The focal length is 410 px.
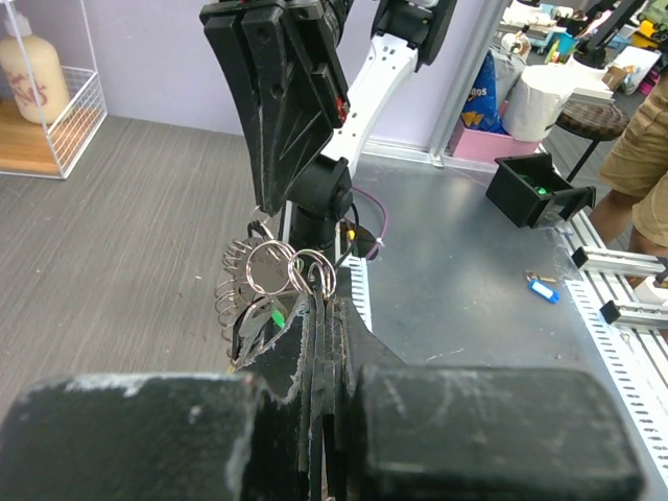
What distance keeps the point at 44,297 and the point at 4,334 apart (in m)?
0.055

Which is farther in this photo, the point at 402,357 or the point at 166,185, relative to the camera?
the point at 166,185

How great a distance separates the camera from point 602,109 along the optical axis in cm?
156.9

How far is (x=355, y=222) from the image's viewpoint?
2.187 ft

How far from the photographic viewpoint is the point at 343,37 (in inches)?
27.74

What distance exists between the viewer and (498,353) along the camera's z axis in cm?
54.6

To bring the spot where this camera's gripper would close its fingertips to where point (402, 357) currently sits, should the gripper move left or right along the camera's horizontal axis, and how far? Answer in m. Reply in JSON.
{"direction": "right", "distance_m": 0.088}

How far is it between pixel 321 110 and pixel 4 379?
42.1 centimetres

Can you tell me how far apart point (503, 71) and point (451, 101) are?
0.362ft

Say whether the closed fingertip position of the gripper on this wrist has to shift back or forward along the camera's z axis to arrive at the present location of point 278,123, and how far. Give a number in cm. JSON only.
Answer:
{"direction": "forward", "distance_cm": 10.9}

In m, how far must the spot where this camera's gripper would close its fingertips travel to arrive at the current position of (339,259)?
0.456

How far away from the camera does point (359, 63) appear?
736 mm

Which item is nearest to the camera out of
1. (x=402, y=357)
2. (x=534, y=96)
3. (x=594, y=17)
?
(x=402, y=357)

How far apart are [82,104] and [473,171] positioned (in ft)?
2.451

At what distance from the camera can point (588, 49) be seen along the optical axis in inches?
45.02

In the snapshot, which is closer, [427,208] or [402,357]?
[402,357]

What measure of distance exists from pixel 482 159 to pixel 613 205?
98.4 centimetres

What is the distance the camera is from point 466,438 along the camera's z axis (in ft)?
0.102

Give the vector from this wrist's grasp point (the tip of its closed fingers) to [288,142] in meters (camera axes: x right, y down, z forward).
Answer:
(-0.028, -0.093, 0.128)

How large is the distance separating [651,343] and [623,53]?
4.381 meters

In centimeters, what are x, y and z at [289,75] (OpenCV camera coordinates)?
(-2.8, -10.8, 24.8)

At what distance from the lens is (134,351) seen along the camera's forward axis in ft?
1.503

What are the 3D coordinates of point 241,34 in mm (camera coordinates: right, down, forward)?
(-55, -128, 239)

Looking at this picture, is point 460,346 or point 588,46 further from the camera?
point 588,46

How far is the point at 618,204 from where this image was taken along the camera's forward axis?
1.496m

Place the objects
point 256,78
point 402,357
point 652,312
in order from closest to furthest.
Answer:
1. point 256,78
2. point 402,357
3. point 652,312

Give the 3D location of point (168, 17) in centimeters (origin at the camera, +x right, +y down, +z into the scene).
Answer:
(-26.9, -38.1, 65.6)
